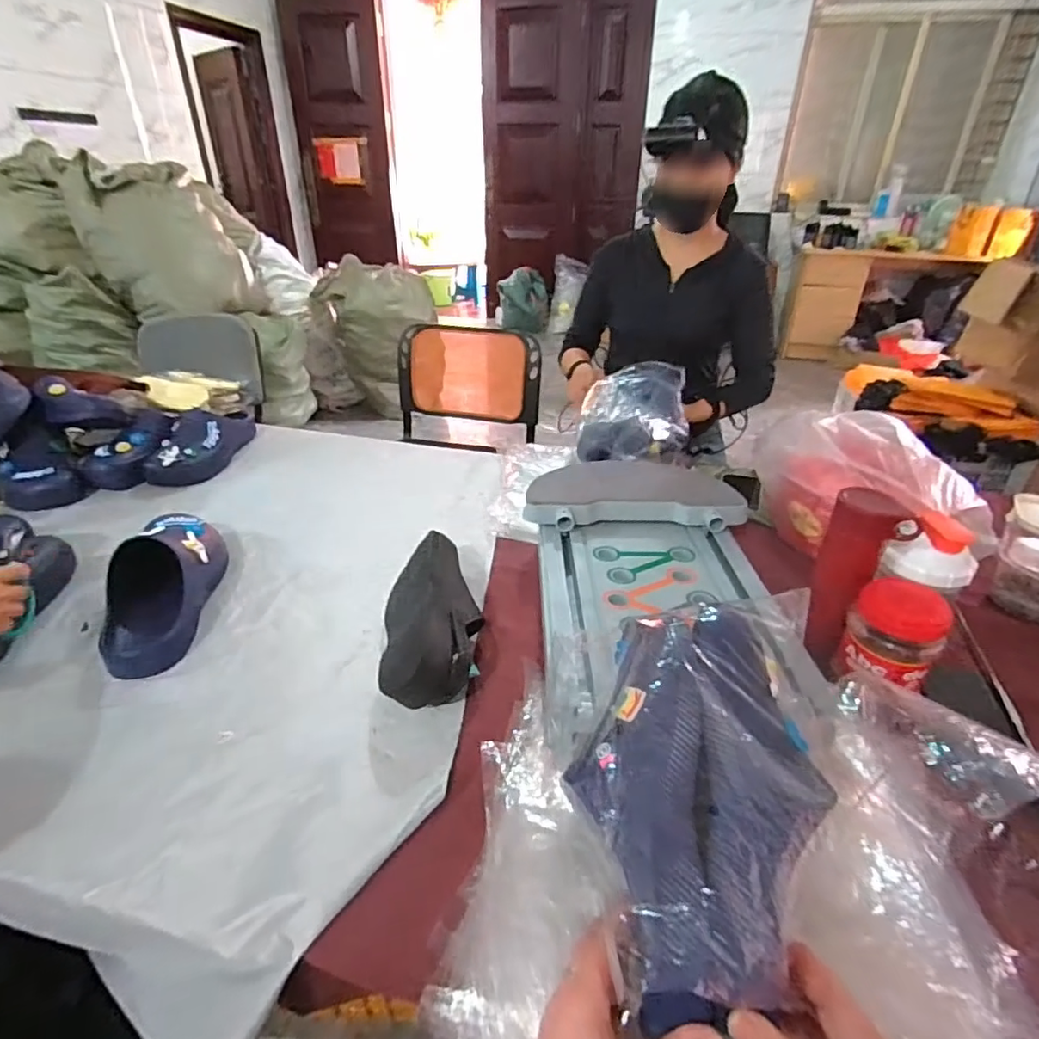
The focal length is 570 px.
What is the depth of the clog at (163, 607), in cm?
79.0
